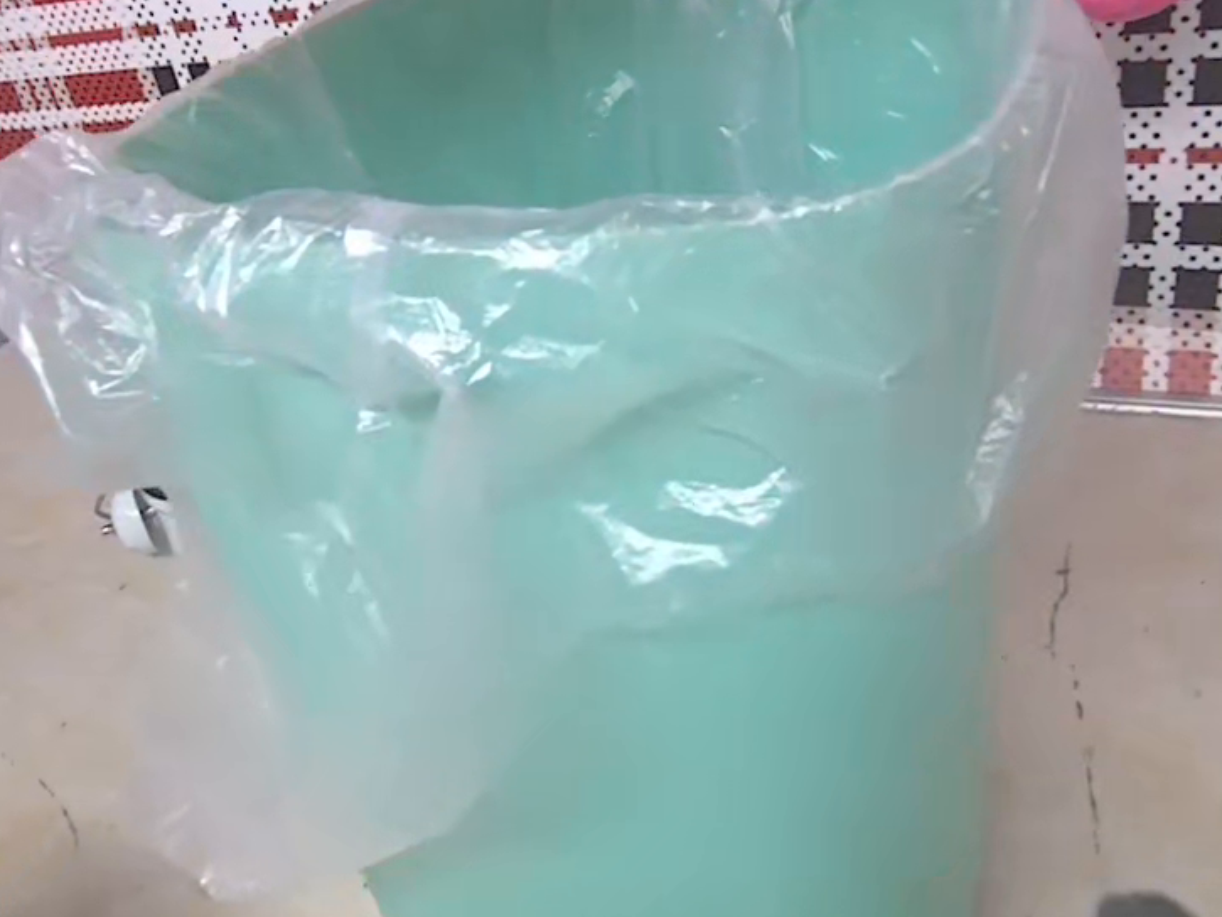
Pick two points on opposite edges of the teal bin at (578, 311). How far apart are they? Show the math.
Real size ≈ 19.0 cm
Edges: (2, 321), (992, 535)
Size in pixels = √((992 - 2)² + (535 - 321)²) = 1013 px
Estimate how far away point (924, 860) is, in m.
0.269
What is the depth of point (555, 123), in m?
0.397
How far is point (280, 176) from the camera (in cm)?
32.5
